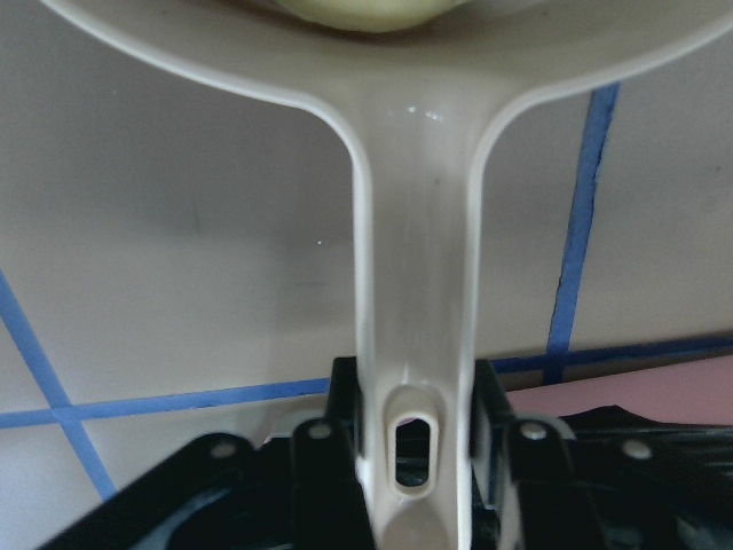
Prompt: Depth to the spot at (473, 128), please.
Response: 5 in

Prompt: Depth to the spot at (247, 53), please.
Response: 5 in

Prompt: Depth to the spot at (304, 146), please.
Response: 7 in

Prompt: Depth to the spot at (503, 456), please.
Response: 4 in

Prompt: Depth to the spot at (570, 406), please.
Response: 9 in

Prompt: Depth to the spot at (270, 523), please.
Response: 4 in

